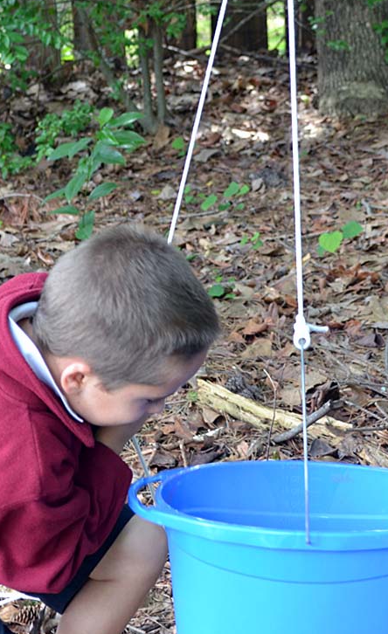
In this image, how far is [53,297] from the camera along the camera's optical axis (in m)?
1.48

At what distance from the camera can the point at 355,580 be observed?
143 centimetres

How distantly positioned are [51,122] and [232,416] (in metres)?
1.99

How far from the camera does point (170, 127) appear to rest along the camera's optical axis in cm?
496

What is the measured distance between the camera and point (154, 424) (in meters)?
2.58

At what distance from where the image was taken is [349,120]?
4843mm

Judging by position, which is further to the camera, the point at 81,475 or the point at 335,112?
the point at 335,112

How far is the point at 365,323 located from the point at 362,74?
2.26 m

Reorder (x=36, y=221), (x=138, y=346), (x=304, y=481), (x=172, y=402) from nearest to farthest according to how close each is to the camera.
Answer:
(x=138, y=346), (x=304, y=481), (x=172, y=402), (x=36, y=221)

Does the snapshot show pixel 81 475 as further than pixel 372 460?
No

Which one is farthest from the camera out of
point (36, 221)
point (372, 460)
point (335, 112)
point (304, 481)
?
point (335, 112)

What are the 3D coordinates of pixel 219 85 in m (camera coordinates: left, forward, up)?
(-0.14, 5.43, 1.24)

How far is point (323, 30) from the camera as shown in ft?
16.0

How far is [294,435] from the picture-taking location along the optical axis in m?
2.38

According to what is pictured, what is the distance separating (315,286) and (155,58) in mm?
1965

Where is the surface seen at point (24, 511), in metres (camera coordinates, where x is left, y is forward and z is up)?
(0.23, 1.43, -0.27)

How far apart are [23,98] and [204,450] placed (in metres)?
3.07

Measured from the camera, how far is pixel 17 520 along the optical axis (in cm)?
144

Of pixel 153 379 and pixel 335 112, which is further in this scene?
pixel 335 112

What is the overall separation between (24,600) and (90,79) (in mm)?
3651

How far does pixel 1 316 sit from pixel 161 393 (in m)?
0.27

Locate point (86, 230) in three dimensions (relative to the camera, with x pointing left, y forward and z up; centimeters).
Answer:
(34, 324, 27)

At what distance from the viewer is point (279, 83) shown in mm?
5442
